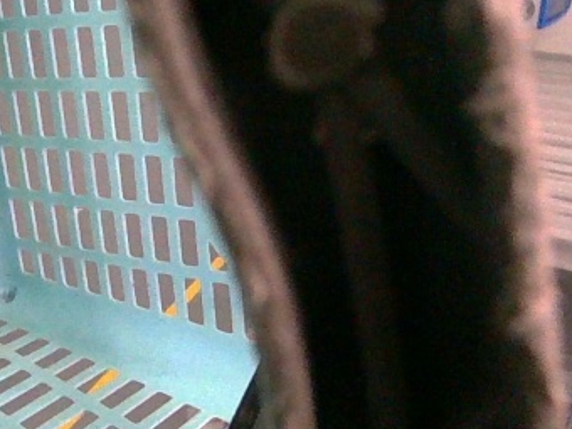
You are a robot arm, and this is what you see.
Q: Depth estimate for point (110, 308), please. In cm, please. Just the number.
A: 30.0
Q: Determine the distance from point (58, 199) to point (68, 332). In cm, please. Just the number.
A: 6.1
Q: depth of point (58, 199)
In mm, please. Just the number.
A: 299
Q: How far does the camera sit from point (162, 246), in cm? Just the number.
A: 28.1
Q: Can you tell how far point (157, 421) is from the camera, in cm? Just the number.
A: 25.8
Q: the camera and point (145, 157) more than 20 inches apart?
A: no
